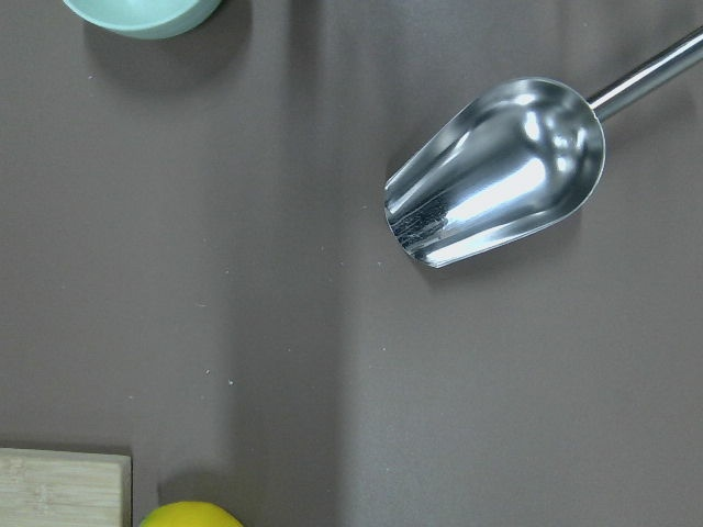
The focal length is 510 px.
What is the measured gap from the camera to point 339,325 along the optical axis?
37.7cm

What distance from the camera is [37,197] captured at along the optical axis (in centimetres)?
40.1

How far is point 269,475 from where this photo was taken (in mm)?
380

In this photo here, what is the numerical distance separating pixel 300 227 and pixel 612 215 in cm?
22.4

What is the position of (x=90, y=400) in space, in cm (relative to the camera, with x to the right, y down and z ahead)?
(-20.4, 10.8, 39.4)

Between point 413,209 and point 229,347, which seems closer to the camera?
point 413,209

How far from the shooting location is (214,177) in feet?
1.272

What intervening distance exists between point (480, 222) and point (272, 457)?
0.752ft

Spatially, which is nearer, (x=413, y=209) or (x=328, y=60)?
(x=413, y=209)

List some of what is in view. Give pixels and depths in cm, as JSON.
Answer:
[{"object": "metal scoop", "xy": [494, 174], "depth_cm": 34.0}]

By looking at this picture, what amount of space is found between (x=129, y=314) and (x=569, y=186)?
33.2cm

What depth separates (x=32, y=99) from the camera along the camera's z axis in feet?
1.323

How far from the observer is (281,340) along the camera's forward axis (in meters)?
0.381

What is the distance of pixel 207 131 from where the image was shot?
1.276 feet

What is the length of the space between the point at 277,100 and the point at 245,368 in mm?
204

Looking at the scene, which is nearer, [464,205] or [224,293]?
[464,205]

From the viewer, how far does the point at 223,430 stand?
38.4 centimetres

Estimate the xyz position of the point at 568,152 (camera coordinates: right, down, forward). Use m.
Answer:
(0.141, -0.072, 0.331)
